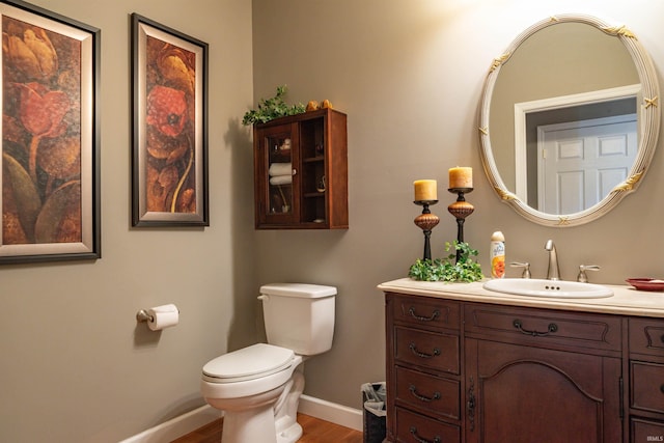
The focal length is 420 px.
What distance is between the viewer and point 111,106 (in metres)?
2.07

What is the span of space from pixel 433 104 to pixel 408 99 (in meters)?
0.15

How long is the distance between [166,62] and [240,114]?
566 millimetres

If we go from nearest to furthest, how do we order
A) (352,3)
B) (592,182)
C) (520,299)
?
(520,299) < (592,182) < (352,3)

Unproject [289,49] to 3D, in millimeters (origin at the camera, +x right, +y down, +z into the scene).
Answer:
(-263, -1080, 2643)

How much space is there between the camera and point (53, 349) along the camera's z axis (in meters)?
1.85

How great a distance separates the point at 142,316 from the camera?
2.16 meters

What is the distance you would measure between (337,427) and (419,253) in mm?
1111

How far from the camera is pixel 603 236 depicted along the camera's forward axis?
1649mm

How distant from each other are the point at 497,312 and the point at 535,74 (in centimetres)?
105

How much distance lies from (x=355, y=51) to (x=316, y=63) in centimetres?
27

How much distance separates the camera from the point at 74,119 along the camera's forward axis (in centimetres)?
193

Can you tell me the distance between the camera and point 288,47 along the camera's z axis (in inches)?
104

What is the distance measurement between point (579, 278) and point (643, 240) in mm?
261

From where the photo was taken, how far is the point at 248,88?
9.20 ft

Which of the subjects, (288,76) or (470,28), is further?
(288,76)

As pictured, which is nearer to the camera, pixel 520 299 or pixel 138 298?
pixel 520 299

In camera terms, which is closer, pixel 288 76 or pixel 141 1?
pixel 141 1

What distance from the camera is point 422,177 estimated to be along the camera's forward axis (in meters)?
2.11

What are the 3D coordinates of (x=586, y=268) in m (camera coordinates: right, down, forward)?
(1.00, 0.18, 1.66)

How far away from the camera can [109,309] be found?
2.04 metres

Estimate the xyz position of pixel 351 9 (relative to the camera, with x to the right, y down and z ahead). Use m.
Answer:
(0.11, -1.19, 2.38)

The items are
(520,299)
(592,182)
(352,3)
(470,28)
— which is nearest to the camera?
(520,299)
